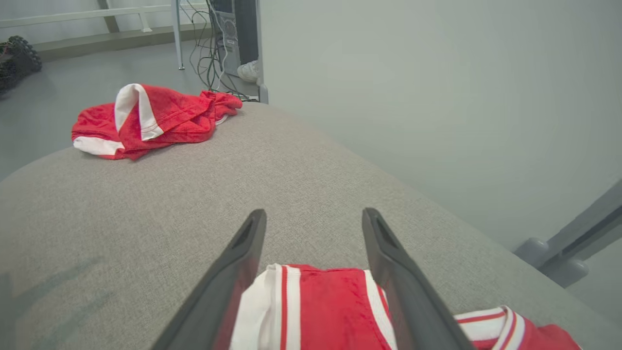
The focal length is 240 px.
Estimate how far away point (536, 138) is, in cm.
40.6
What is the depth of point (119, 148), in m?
0.34
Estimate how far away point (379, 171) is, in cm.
39.6
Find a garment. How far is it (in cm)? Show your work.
Location: (156, 117)
Edges: (156, 148), (157, 87)
Apparent span = sqrt((157 - 156)^2 + (148 - 87)^2) = 61 px
Real span ≈ 8.4 cm
Depth = focal length * real span / apparent span = 240 * 8.4 / 61 = 33.0 cm
